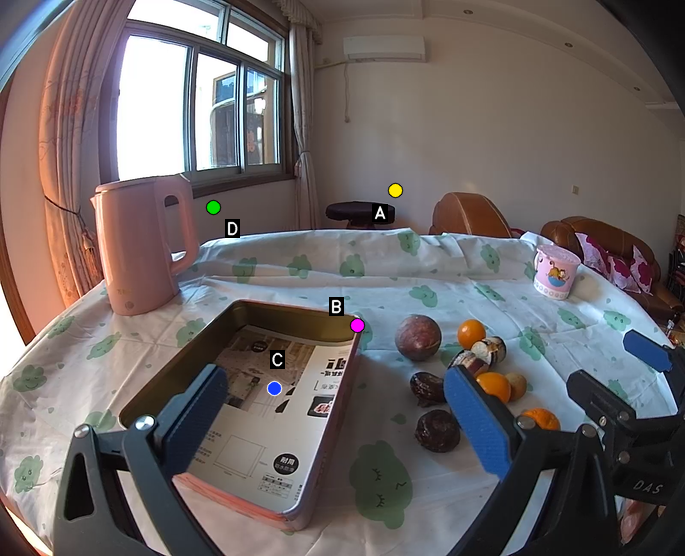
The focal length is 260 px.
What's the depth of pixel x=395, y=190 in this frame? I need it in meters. Roughly 2.35 m.
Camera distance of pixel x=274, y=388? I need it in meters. Roughly 0.23 m.
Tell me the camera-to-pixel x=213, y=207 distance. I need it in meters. Roughly 1.38 m.
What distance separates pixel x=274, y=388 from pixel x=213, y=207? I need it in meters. Roughly 1.46 m.
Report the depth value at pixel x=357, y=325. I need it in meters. Roughly 0.26 m.
